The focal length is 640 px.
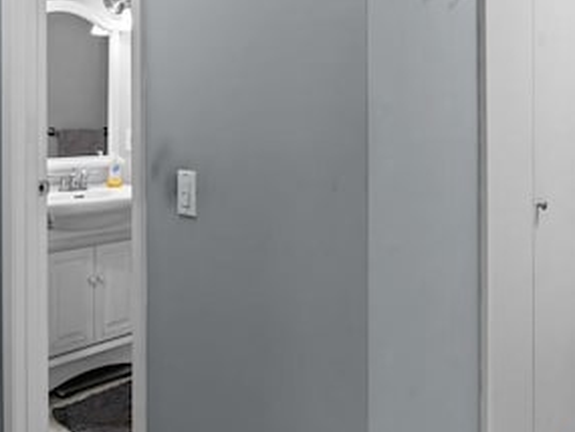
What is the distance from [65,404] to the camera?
2994mm

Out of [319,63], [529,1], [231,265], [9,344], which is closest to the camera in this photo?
[319,63]

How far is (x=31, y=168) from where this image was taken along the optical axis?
2310mm

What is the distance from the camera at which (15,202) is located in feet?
7.50

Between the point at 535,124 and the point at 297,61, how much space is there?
3.18ft

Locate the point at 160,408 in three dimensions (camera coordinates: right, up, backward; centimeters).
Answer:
(-34, -51, -182)

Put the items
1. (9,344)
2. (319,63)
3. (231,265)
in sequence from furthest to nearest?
(9,344)
(231,265)
(319,63)

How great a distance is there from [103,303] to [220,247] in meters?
1.84

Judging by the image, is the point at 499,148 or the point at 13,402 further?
the point at 13,402

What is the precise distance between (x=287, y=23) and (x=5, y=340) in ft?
5.53

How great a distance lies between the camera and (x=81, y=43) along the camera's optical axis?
3.44 m

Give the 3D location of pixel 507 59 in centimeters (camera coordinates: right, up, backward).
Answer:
(63, 45, -177)

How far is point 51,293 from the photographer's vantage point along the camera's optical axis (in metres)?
3.02

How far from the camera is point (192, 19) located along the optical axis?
158 cm

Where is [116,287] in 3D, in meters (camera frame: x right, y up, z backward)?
(-0.86, -0.34, -3.29)

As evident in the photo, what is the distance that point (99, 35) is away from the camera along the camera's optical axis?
3.50 metres

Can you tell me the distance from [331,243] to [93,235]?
2035mm

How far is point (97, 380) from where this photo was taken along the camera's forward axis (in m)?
3.25

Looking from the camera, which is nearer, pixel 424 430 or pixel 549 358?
pixel 424 430

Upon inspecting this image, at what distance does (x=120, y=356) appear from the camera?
3.39 m

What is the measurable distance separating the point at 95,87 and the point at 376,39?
103 inches

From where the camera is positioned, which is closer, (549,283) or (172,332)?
(172,332)

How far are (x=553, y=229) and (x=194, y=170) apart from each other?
4.11ft
